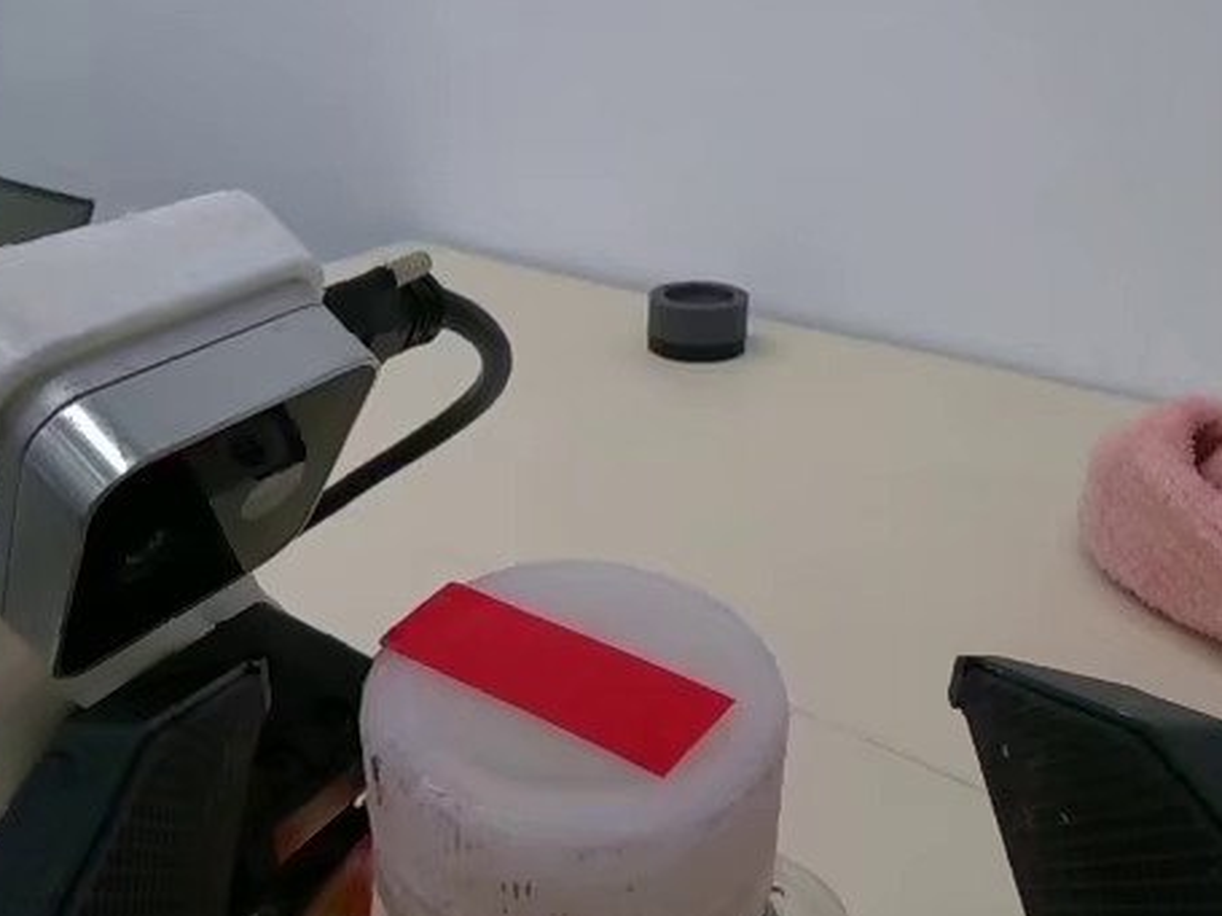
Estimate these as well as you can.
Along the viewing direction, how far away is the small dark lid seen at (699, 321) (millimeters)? Approx. 640 mm
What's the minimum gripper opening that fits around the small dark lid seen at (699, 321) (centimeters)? Approx. 5.8 cm
